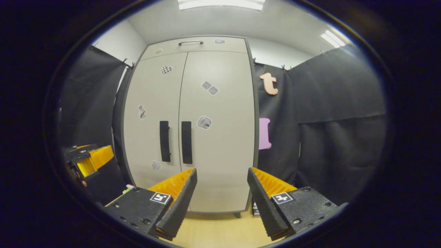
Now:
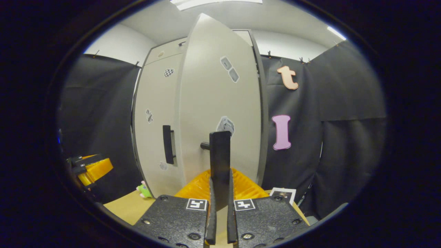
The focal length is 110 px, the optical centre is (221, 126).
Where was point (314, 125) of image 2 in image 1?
[292, 126]
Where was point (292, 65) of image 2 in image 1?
[274, 72]
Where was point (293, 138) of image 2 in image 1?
[272, 139]
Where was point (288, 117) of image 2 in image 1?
[268, 120]
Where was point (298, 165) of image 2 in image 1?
[279, 164]
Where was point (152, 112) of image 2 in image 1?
[146, 109]
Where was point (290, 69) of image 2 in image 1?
[272, 75]
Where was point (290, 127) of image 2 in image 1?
[270, 129]
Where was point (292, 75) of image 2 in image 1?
[273, 82]
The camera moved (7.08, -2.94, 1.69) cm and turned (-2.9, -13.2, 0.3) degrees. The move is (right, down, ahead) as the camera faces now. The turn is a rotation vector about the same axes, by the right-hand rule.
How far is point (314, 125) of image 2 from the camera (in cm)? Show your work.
In image 1: (292, 126)
Lens distortion: too large to triangulate
Depth by eye ≈ 72.8 cm
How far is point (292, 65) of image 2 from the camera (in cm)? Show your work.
In image 1: (274, 72)
Lens distortion: too large to triangulate
Depth by eye ≈ 74.0 cm
